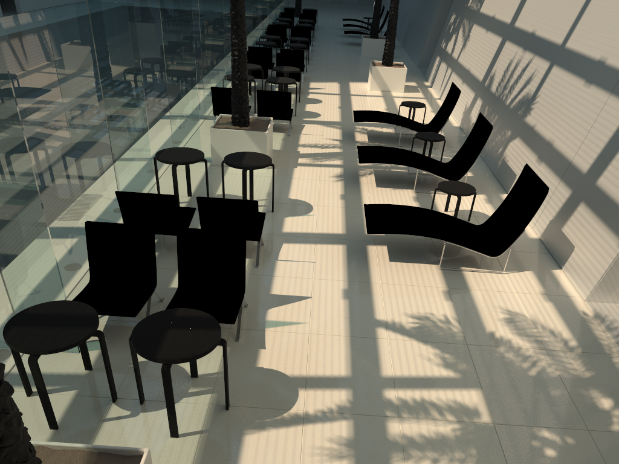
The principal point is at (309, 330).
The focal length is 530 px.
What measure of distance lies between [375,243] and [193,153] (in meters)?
2.92

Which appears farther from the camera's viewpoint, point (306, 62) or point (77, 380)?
point (306, 62)

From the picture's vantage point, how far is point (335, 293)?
6.15m

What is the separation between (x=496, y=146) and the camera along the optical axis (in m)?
10.1

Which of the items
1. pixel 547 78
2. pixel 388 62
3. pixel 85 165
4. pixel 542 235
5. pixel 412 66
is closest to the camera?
pixel 85 165

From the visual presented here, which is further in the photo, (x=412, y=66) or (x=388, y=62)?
(x=412, y=66)

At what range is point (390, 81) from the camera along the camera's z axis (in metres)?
15.2

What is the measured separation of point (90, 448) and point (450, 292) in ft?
14.6

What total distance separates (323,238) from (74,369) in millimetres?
3802

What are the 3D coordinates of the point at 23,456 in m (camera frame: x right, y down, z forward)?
(-1.26, 0.56, 2.33)

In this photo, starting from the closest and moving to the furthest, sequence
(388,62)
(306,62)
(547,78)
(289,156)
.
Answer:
(547,78), (289,156), (388,62), (306,62)

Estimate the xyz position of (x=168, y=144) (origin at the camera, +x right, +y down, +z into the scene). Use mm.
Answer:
(-2458, -3253, 9216)

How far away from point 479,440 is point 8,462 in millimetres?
3456

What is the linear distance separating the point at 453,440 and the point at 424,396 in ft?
1.79

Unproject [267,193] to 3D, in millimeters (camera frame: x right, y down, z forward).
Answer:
(-681, -2221, 8542)

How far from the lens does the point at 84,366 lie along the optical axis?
4.80 meters

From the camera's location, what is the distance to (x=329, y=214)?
7.99m

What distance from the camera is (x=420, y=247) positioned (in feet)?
23.8

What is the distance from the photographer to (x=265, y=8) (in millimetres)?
17940

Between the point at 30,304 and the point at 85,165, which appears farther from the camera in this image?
the point at 85,165

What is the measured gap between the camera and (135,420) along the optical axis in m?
4.36

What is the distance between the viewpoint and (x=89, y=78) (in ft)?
19.5

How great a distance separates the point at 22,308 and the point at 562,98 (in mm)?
7993
